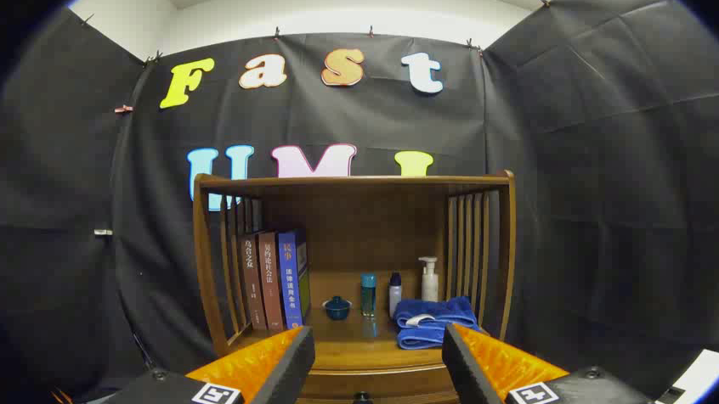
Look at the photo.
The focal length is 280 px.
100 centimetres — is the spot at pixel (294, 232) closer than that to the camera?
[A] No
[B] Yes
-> [B]
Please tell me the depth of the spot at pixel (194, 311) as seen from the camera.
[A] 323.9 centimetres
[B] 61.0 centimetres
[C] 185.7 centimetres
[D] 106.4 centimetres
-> [D]
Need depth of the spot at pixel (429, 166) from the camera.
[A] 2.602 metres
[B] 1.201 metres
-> [B]
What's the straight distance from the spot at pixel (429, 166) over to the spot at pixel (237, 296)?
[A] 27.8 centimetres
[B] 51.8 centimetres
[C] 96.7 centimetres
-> [C]
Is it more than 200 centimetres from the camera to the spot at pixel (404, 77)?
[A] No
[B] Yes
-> [A]
